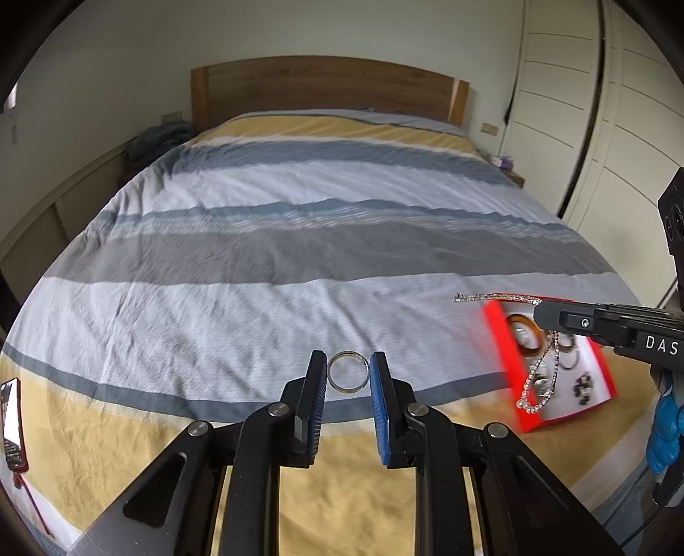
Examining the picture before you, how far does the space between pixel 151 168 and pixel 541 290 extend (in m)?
1.200

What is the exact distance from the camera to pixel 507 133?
5.209ft

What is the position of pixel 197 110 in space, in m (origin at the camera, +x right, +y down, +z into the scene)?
(-0.965, -1.164, 1.197)

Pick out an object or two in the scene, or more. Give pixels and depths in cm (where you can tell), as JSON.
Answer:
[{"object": "chain", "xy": [539, 385]}, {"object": "red jewelry box", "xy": [496, 325], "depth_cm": 32.6}, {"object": "striped bedspread", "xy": [299, 256], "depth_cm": 42.0}, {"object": "wooden headboard", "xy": [328, 87], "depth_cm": 127.2}, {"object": "phone", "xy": [12, 417]}, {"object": "silver ring", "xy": [347, 371]}]

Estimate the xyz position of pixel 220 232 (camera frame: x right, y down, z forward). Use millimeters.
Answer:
(-243, -114, 458)

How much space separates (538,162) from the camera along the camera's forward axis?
53.80 inches

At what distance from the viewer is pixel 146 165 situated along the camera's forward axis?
1112mm

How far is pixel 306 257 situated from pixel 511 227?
546 mm

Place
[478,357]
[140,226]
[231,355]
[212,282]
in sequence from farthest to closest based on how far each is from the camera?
[140,226] → [212,282] → [478,357] → [231,355]

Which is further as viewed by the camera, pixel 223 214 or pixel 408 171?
pixel 408 171

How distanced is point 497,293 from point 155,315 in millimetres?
531

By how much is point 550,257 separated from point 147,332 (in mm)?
815

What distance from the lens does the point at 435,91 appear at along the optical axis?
1.334 metres

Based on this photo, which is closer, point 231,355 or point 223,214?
point 231,355

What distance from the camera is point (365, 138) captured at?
43.57 inches

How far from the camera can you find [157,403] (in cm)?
21.0

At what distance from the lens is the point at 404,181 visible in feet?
2.359

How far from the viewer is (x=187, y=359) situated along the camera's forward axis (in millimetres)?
260
